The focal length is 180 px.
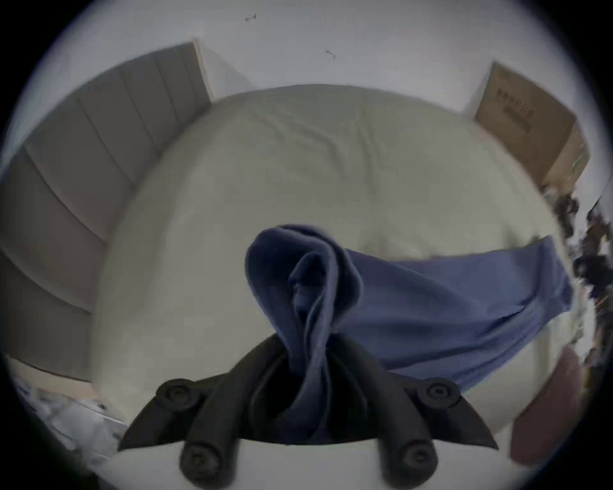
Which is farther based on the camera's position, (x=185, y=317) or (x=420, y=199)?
(x=420, y=199)

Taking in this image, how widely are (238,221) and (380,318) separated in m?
0.226

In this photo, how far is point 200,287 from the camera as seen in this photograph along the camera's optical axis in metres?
0.209

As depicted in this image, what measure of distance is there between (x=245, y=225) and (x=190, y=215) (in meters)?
0.120

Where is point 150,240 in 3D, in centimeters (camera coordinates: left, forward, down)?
(29.4, 26.0, -1.1)

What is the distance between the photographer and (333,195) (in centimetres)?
26.0

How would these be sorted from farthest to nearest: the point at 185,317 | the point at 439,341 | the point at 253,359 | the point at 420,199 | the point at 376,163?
1. the point at 376,163
2. the point at 420,199
3. the point at 185,317
4. the point at 439,341
5. the point at 253,359

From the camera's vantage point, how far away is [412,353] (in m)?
0.158

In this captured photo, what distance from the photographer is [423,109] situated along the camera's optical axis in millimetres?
489

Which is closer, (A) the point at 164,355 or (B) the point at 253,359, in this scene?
(B) the point at 253,359

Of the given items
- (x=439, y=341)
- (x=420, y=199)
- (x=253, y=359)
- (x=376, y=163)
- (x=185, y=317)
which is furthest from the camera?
(x=376, y=163)

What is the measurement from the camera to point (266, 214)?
0.836ft

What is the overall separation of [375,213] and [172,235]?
0.328 metres

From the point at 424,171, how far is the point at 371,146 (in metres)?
0.118

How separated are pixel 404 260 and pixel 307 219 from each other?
136 millimetres

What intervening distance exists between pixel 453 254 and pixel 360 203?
0.154 meters

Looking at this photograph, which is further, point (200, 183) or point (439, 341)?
point (200, 183)

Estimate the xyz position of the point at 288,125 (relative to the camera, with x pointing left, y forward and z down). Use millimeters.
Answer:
(45, 392, -303)

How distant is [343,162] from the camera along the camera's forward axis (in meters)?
0.297

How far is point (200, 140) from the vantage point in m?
0.427

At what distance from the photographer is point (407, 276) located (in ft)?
0.609

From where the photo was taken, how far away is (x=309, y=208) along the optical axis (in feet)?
0.827

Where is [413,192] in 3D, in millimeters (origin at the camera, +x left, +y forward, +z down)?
(-173, 255, -87)
